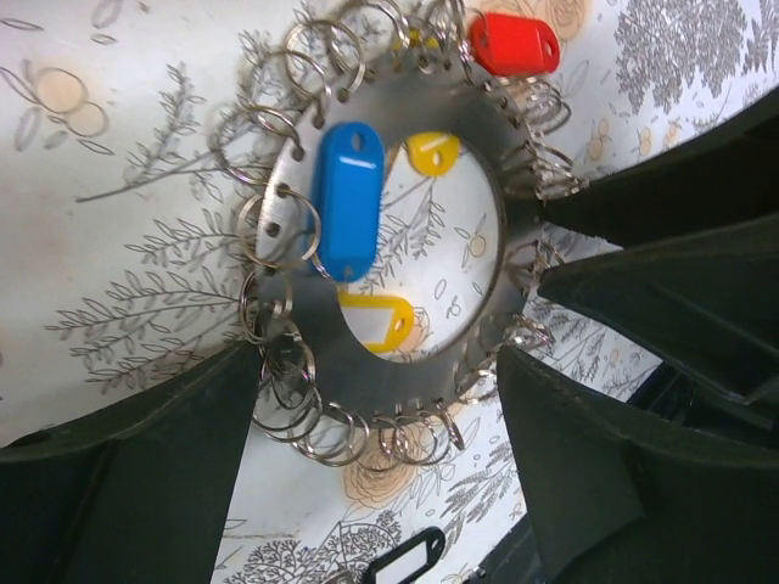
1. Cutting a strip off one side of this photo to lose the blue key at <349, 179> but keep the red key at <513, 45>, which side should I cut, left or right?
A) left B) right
A
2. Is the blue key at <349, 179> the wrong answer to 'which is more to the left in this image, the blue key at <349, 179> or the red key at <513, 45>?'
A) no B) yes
A
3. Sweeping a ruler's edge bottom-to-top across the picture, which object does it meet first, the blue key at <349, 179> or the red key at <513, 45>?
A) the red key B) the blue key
B
